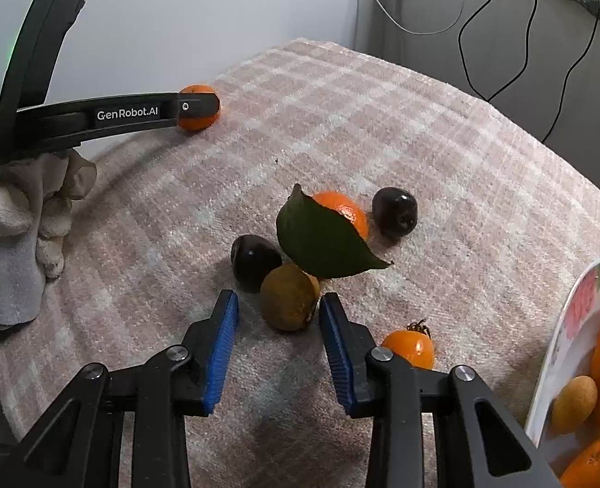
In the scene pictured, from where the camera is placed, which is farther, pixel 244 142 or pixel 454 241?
pixel 244 142

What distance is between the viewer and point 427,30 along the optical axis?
37.4cm

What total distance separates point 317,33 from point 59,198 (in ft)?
1.332

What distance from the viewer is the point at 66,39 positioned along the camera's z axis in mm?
132

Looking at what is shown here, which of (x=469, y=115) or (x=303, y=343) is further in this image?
(x=469, y=115)

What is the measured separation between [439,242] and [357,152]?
7.9cm

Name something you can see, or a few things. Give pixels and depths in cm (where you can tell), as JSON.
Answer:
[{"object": "small tomato", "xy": [410, 347], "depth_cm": 9.6}, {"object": "leafy mandarin", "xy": [343, 210]}, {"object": "dull brown fruit", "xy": [290, 297], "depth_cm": 11.2}, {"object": "glossy white plate", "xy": [570, 328]}]

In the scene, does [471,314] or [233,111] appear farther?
[233,111]

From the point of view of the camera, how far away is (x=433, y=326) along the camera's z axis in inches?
4.62

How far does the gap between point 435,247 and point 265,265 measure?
8.8 centimetres

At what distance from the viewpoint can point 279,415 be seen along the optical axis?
10.1 centimetres

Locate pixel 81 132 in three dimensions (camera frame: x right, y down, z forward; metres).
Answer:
(-0.096, -0.049, 0.092)

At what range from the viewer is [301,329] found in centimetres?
12.1

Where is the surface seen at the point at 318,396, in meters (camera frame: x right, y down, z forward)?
(0.008, 0.062, 0.104)

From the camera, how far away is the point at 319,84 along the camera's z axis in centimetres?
22.5

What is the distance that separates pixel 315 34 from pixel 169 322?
0.423 m

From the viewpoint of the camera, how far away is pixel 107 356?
113 millimetres

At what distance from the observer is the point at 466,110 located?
197 millimetres
